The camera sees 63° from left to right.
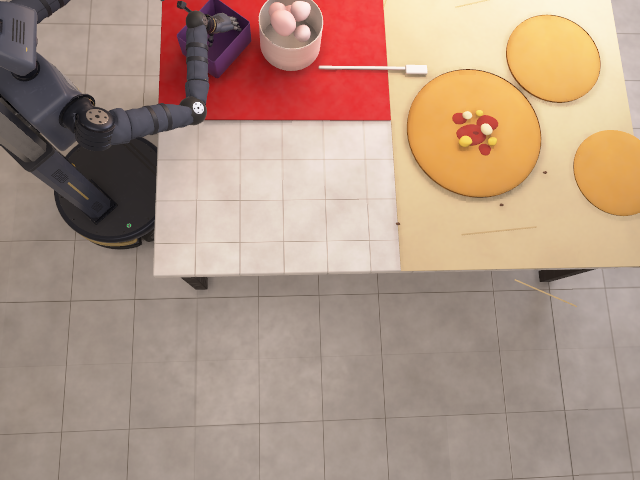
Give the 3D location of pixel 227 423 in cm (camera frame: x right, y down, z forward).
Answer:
(-43.4, 86.1, 246.0)

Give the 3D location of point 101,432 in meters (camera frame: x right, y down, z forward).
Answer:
(-1.005, 0.885, 2.410)

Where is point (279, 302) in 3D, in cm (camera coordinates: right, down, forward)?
(-20.1, 31.0, 260.0)

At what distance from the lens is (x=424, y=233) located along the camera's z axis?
6.478ft

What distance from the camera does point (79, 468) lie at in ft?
7.78

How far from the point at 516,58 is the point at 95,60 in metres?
2.12

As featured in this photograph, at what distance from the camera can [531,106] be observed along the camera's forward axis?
2.12 metres

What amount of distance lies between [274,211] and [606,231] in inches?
50.59

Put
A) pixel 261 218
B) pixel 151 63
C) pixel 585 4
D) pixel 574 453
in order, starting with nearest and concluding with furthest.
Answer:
pixel 261 218
pixel 585 4
pixel 574 453
pixel 151 63

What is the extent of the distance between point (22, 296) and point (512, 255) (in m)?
2.23

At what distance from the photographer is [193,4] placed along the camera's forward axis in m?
2.11

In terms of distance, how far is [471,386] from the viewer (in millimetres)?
2582

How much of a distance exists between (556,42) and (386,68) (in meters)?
0.74

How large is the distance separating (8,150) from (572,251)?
6.689ft

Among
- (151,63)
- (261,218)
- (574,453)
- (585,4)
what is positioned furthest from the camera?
(151,63)

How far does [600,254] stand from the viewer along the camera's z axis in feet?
6.59

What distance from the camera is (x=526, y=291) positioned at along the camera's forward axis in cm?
270.8

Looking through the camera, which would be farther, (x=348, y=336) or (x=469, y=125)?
(x=348, y=336)

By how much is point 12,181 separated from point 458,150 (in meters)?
2.17

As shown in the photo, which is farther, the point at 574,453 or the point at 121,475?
the point at 574,453

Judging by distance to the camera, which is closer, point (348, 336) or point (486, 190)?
point (486, 190)

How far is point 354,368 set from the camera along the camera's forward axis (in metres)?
2.56

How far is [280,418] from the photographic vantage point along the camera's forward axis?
8.144 feet
